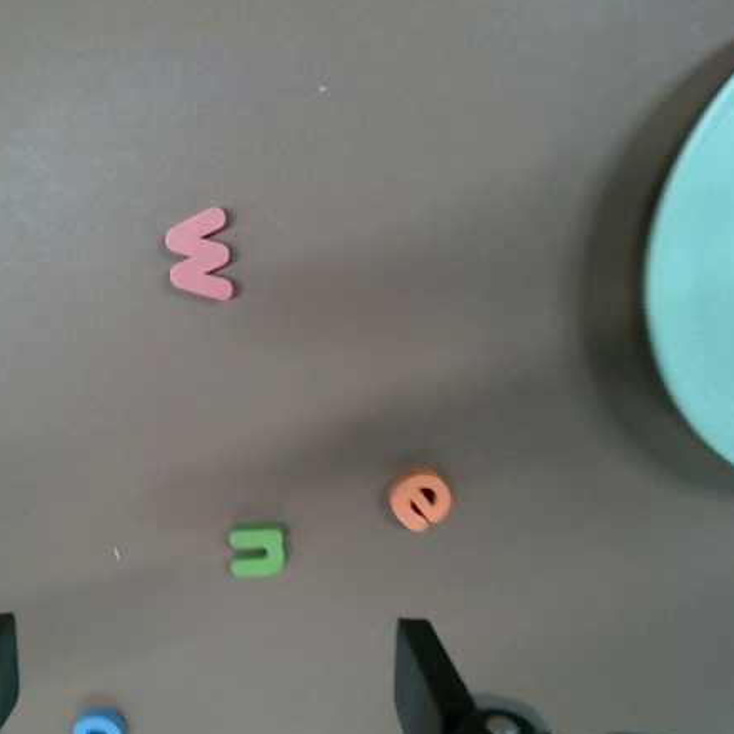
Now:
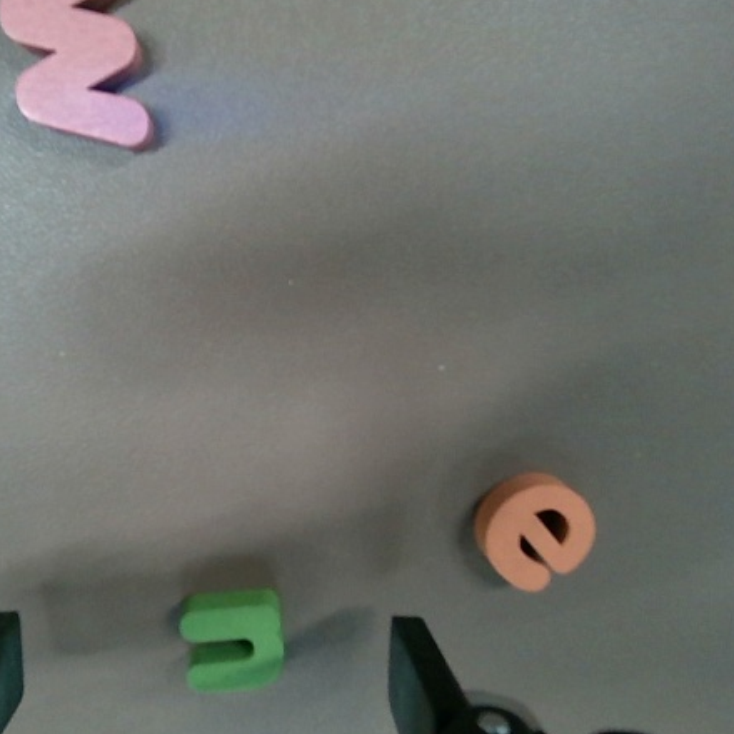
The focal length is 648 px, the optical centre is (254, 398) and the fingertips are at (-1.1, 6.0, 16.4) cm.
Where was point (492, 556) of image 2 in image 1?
[396, 511]
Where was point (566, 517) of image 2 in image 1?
[435, 492]
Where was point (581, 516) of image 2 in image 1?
[443, 491]
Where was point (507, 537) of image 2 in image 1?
[404, 502]
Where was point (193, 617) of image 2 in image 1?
[236, 534]
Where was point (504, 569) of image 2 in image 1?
[402, 518]
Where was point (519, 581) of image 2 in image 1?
[410, 525]
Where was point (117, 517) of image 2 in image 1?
[199, 479]
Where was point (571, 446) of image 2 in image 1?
[439, 454]
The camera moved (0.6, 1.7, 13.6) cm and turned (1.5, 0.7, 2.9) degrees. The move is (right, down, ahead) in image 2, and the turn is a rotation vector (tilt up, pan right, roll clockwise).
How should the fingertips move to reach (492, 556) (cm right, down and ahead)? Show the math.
Same point in image 1: (396, 511)
Lens distortion: small
Without the rotation = (396, 511) rotated by (-1.5, -0.7, -2.9) degrees = (394, 521)
Shift in x = 394 - 492 = -98 px
Pixels from centre = 394 - 254 = 140 px
Depth = (focal length * move right - pixels from centre * move ahead) / shift = (648 * 0.6 - 140 * 13.6) / (-98) = (388.8 - 1904) / (-98) = -1515.2 / (-98) = 15.5 cm
Right of the camera = (x - centre x) * depth / focal length = (492 - 254) * 15.5 / 648 = 5.7 cm
Down from the camera = (y - centre y) * depth / focal length = (556 - 398) * 15.5 / 648 = 3.8 cm
From the fingertips = (right, down, depth) - fingertips = (5.7, 3.8, 15.5) - (-1.1, 6.0, 16.4) = (6.8, -2.2, -0.9) cm
Would closing now pinch that exact spot? no
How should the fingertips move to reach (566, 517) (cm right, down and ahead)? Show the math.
Same point in image 1: (435, 492)
Lens distortion: small
Without the rotation = (435, 492) rotated by (-1.5, -0.7, -2.9) degrees = (432, 500)
Shift in x = 432 - 566 = -134 px
Pixels from centre = 432 - 254 = 178 px
Depth = (focal length * move right - pixels from centre * move ahead) / shift = (648 * 0.6 - 178 * 13.6) / (-134) = (388.8 - 2420.8) / (-134) = -2032 / (-134) = 15.2 cm
Right of the camera = (x - centre x) * depth / focal length = (566 - 254) * 15.2 / 648 = 7.3 cm
Down from the camera = (y - centre y) * depth / focal length = (517 - 398) * 15.2 / 648 = 2.8 cm
From the fingertips = (right, down, depth) - fingertips = (7.3, 2.8, 15.2) - (-1.1, 6.0, 16.4) = (8.4, -3.2, -1.2) cm
Would closing now pinch that exact spot? no
